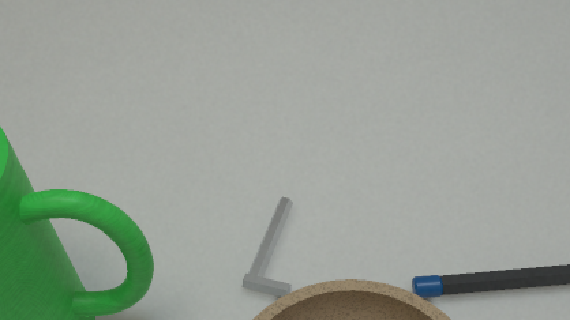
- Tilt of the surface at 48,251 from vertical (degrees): 0 deg
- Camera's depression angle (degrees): 46 deg
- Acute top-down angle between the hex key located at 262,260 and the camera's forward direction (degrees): 22 deg
